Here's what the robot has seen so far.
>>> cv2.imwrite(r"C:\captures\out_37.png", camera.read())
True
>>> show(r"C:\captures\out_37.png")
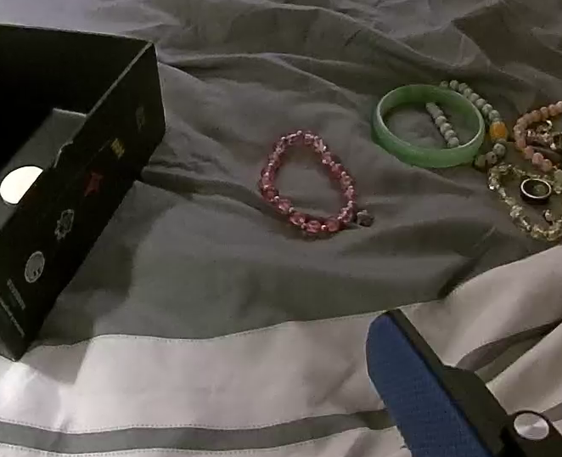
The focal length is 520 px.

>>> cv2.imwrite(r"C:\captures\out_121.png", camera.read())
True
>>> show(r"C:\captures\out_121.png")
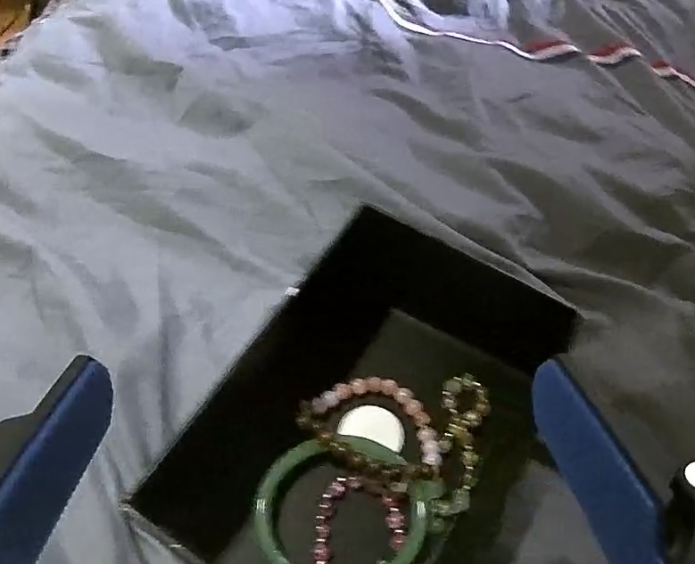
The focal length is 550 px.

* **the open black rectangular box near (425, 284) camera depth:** 27.8 centimetres.
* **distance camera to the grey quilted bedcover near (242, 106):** 34.0 centimetres.
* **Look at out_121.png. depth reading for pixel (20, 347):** 23.0 centimetres.
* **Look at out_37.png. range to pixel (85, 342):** 22.3 centimetres.
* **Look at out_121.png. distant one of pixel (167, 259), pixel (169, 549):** Pixel (167, 259).
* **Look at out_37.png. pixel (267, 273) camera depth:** 23.9 centimetres.
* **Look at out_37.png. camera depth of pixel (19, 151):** 30.5 centimetres.
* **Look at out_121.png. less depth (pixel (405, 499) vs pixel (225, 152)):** Pixel (405, 499).
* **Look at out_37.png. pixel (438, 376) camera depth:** 9.3 centimetres.
